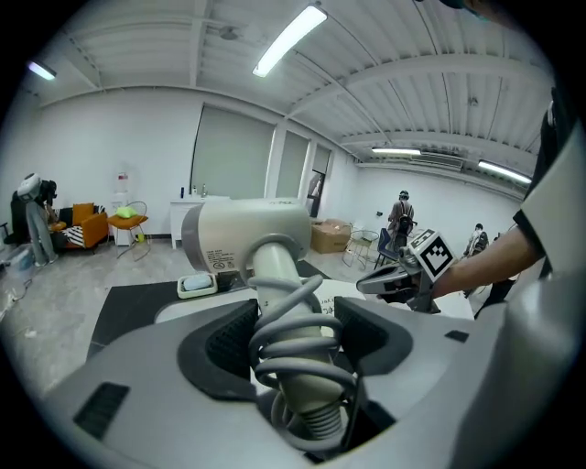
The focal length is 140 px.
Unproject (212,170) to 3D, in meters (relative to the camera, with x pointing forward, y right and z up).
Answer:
(2.284, -1.525, 1.206)

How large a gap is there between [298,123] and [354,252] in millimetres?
3352

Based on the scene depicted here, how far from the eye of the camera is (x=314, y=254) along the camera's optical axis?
269.9 cm

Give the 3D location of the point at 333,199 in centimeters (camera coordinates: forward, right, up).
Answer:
(415.9, 127.6, 109.1)

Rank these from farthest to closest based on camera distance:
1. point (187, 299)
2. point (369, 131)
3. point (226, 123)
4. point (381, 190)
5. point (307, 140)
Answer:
point (381, 190), point (307, 140), point (369, 131), point (226, 123), point (187, 299)

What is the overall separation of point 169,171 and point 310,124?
3035 mm

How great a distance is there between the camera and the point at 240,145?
93.94 inches

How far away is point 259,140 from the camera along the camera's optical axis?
100.84 inches

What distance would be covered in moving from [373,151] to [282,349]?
16.124ft

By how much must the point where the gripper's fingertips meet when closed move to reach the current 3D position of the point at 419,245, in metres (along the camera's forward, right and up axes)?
(0.096, 0.231, 0.032)

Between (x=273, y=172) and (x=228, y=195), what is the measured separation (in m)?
1.090

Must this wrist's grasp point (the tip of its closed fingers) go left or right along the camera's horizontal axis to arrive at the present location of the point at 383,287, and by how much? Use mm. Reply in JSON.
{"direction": "right", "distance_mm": 164}

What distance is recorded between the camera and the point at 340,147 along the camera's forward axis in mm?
3627

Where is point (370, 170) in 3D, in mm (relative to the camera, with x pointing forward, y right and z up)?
(4098, 2627, 2150)

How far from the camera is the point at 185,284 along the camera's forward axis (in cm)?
33.8

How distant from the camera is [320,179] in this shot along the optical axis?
3976 mm

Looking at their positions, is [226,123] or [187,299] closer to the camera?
[187,299]

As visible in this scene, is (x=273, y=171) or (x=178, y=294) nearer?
(x=178, y=294)

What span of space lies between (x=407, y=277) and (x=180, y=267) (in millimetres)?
2109

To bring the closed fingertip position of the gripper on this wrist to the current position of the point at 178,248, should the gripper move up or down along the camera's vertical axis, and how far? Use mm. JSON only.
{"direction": "down", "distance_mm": 182}

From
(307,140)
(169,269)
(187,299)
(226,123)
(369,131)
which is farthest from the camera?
(307,140)

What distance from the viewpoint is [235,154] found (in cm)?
241.1

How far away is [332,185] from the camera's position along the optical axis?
3953 millimetres

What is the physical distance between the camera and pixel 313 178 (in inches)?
151.11

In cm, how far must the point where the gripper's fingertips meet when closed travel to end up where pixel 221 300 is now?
37.7

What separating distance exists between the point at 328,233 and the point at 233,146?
255.3 centimetres

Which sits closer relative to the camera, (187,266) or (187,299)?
(187,299)
